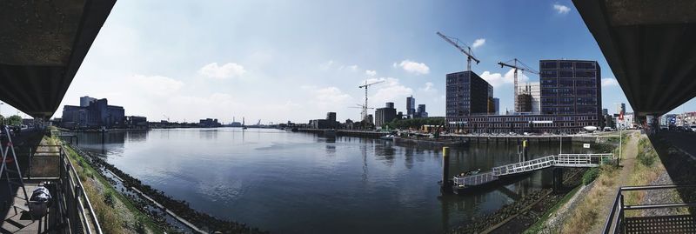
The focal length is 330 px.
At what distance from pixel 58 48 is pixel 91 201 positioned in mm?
8923

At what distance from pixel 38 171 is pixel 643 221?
2385cm

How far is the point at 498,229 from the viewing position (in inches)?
877

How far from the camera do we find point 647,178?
19.6 m

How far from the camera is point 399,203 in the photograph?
1224 inches

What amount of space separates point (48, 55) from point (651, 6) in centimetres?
1863

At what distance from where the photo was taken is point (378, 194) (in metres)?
35.3

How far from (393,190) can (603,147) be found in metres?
64.2

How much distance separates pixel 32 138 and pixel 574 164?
56400 mm

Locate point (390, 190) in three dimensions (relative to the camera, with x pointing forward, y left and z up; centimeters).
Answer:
(3694, -472, -827)

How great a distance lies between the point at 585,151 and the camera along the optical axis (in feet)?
252

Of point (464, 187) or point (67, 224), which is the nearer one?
point (67, 224)

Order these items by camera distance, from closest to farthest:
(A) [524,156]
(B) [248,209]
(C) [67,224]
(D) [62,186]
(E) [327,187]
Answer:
(C) [67,224]
(D) [62,186]
(B) [248,209]
(E) [327,187]
(A) [524,156]

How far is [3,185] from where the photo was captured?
14.3m

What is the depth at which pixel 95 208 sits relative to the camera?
50.9 ft

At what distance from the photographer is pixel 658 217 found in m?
7.61

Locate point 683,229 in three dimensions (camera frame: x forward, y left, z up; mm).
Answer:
(8023, -8143, -2725)

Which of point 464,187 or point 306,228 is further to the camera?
point 464,187

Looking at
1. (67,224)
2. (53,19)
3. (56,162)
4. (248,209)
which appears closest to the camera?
(53,19)

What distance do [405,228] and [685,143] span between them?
2052 cm

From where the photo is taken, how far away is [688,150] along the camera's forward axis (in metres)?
19.5

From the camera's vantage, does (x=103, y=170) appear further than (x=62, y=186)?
Yes

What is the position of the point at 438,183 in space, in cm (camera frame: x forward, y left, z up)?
(4025, -1097, -816)
